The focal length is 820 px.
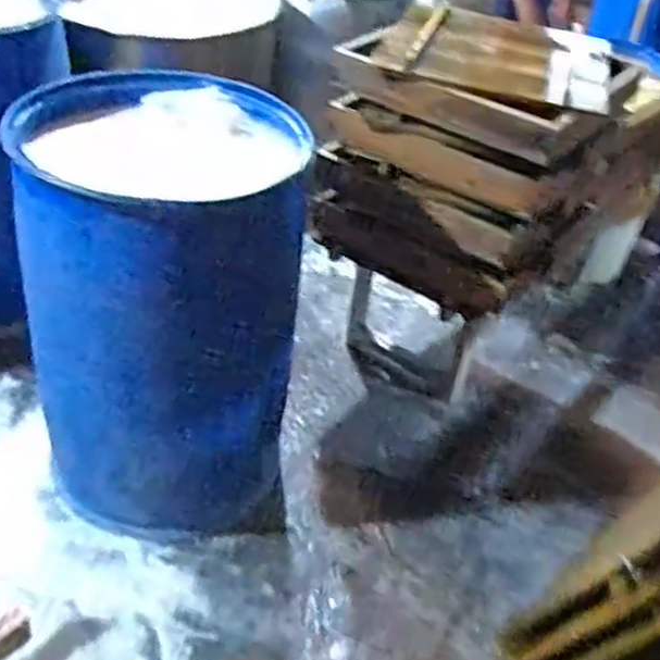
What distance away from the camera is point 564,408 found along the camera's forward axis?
7.743ft

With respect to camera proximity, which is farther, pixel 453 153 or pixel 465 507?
pixel 465 507

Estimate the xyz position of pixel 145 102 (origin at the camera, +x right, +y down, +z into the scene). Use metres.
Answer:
(-0.402, -0.494, 1.785)

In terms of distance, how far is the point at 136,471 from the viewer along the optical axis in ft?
6.12

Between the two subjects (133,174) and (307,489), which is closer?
(133,174)

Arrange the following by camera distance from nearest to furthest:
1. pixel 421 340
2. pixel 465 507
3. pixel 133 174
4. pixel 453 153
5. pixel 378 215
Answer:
1. pixel 133 174
2. pixel 453 153
3. pixel 378 215
4. pixel 465 507
5. pixel 421 340

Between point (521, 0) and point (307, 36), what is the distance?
2.226 feet

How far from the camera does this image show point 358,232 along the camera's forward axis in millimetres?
2063

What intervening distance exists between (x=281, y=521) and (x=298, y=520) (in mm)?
49

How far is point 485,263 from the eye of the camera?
6.280 ft

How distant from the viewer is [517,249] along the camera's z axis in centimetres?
184.8

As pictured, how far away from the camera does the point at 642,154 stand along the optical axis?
2593mm

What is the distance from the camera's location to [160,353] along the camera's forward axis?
178.5 cm

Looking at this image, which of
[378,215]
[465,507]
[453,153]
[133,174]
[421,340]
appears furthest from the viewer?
[421,340]

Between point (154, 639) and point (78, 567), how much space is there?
26.2 centimetres

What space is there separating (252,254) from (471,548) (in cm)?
87.2

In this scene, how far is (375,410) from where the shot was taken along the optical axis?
7.390 feet

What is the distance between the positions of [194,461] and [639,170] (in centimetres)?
175.7

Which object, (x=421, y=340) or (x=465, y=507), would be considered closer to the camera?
(x=465, y=507)

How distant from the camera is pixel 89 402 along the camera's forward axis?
1811 millimetres

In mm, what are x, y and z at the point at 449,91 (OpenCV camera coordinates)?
(259, -516, 1759)

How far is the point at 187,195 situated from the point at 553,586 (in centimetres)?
115.4

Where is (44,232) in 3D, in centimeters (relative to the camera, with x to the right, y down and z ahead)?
(-54.8, -18.8, 158.8)
